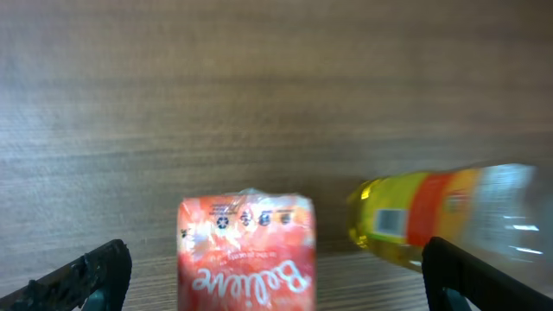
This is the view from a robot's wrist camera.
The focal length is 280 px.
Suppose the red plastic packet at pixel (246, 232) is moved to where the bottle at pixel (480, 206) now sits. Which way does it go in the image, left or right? right
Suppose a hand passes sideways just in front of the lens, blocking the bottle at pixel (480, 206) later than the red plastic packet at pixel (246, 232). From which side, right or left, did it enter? left
